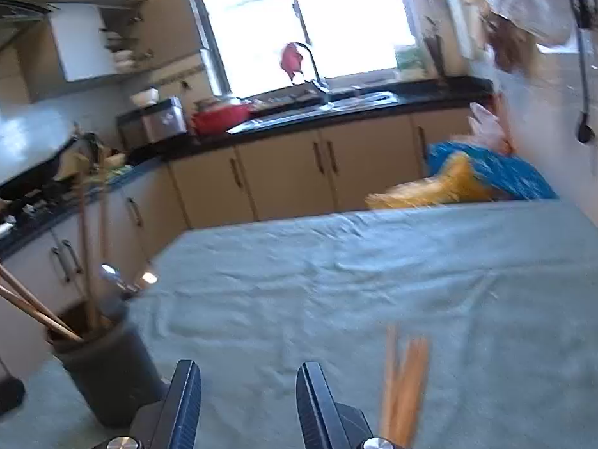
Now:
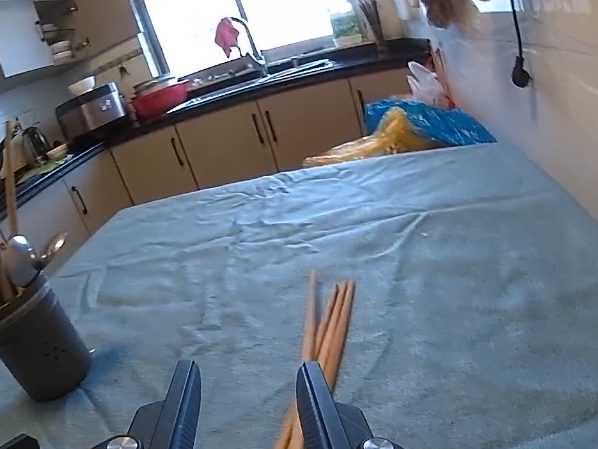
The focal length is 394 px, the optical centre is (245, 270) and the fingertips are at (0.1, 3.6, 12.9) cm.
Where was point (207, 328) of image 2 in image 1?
[286, 372]
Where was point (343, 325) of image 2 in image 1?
[420, 381]
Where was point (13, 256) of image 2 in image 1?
[102, 286]
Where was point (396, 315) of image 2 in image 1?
[468, 375]
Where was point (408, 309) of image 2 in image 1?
[478, 370]
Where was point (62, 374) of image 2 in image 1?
[136, 402]
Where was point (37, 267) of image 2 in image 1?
[123, 298]
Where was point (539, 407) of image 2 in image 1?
out of view
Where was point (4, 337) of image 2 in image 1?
[84, 365]
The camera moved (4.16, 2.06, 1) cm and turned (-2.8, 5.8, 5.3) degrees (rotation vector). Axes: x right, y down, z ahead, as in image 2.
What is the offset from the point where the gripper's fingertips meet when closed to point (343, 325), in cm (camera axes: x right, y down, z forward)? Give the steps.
In image 1: (420, 381)
Lens distortion: too large to triangulate
Depth ~ 28.5 cm
Right of the camera ~ 7.3 cm
Down from the camera ~ 4.1 cm
From the fingertips = (right, down, depth) - fingertips = (7.3, 4.1, 28.5) - (0.1, 3.6, 12.9) = (7.2, 0.5, 15.6) cm
Between the fingers? no
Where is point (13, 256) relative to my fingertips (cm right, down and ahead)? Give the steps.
In image 1: (102, 286)
Lens distortion: too large to triangulate
Depth ~ 25.9 cm
Right of the camera ~ -17.5 cm
Down from the camera ~ -1.0 cm
From the fingertips = (right, down, depth) - fingertips = (-17.5, -1.0, 25.9) - (0.1, 3.6, 12.9) = (-17.6, -4.6, 13.0) cm
Between the fingers? no
